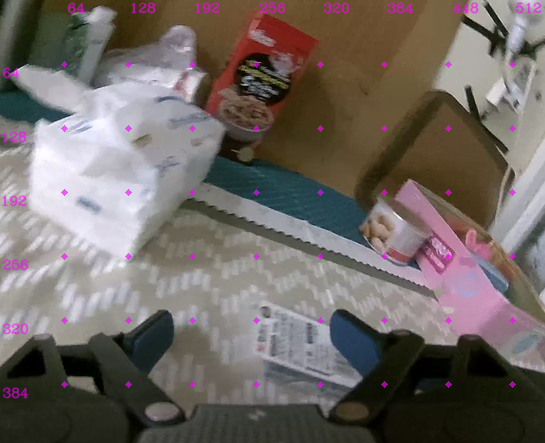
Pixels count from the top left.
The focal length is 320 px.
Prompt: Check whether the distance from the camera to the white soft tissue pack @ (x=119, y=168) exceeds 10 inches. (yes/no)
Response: no

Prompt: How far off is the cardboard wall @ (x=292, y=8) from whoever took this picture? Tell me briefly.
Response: Estimated at 15.4 inches.

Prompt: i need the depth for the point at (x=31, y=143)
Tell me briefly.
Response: It's 8.3 inches away.

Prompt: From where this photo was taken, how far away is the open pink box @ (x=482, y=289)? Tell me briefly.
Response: Approximately 11.6 inches.

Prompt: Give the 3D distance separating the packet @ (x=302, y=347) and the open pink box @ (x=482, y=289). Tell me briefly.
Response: I'd say 9.7 inches.

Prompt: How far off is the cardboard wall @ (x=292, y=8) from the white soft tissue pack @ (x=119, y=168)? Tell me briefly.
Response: About 15.1 inches.

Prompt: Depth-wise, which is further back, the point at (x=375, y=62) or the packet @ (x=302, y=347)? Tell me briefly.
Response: I'd go with the point at (x=375, y=62).

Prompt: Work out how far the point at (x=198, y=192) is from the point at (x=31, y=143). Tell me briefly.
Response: Somewhere around 6.3 inches.

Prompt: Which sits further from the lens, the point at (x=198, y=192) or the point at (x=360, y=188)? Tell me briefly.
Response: The point at (x=360, y=188) sits farther back.

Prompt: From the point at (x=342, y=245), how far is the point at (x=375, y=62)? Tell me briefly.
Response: My estimate is 12.3 inches.

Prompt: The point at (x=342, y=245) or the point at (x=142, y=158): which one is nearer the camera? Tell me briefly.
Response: the point at (x=142, y=158)

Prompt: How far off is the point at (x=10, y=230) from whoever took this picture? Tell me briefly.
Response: Around 5.6 inches.

